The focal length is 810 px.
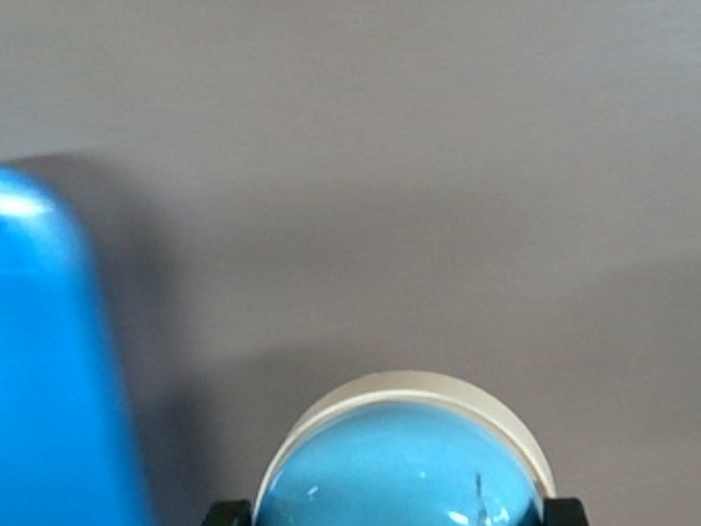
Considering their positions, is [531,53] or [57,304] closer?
[531,53]

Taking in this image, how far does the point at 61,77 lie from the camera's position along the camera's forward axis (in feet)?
0.97

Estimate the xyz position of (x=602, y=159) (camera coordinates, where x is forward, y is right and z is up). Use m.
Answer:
(0.273, 0.088, 0.036)

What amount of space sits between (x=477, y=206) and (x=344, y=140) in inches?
2.07

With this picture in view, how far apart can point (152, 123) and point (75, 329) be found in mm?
80

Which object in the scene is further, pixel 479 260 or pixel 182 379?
pixel 182 379

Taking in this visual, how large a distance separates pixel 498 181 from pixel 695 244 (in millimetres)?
74

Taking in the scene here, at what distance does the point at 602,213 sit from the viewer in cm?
27.6

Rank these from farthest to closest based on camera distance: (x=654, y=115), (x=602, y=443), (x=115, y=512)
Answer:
(x=115, y=512)
(x=602, y=443)
(x=654, y=115)

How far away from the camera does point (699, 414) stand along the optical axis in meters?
0.28

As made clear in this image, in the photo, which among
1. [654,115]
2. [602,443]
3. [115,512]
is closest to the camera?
[654,115]

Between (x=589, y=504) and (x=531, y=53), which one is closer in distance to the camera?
(x=531, y=53)

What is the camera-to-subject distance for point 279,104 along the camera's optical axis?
287 millimetres

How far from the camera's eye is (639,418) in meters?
0.29

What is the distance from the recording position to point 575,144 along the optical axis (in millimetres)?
273

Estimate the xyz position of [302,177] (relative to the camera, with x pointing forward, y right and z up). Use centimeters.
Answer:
(29.0, -1.6, 3.0)

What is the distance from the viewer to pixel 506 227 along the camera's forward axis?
28.2 centimetres

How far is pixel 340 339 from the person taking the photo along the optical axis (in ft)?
0.98

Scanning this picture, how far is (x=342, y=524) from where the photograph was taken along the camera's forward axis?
140 millimetres

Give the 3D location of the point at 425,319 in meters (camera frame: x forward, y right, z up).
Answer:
(0.292, 0.028, -0.020)

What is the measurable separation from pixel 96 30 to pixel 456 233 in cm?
14.6

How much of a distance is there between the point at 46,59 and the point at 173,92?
47mm

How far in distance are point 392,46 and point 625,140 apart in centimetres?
8.7
